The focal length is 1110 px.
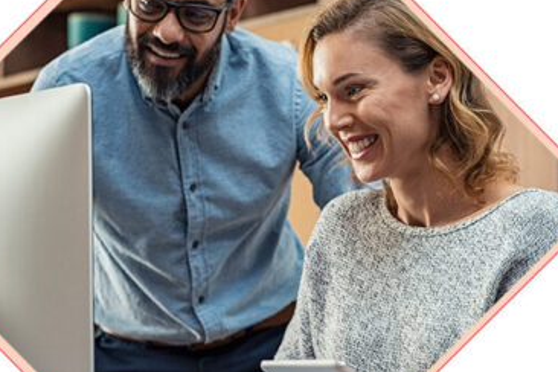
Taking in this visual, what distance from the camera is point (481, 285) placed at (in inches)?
45.7

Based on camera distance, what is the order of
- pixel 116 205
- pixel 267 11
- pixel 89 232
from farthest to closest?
pixel 267 11 → pixel 116 205 → pixel 89 232

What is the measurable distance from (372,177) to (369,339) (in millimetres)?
177

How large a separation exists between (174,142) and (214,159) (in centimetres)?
6

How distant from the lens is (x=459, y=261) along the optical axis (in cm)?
118

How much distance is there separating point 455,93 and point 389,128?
3.1 inches

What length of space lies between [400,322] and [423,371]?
0.20 ft

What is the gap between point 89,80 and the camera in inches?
56.8

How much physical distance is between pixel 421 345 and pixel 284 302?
38cm

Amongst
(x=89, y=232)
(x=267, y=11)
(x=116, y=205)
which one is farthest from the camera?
(x=267, y=11)

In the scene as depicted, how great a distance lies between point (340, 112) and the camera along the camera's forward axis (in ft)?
3.96

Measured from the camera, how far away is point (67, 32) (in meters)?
2.21

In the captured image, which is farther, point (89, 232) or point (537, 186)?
point (537, 186)

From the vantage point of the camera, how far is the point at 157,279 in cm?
147

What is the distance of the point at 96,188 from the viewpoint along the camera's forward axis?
143cm

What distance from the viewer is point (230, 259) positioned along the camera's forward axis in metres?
1.49

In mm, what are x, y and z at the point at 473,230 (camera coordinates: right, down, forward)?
(204, 47, 1184)

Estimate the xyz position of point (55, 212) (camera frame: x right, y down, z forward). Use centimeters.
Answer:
(-19, 2, 95)

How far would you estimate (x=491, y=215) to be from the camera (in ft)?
3.86

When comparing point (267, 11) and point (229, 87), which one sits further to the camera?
point (267, 11)

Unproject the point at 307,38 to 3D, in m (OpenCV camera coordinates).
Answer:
(0.03, -0.16, 1.24)

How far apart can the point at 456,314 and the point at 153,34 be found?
498 mm
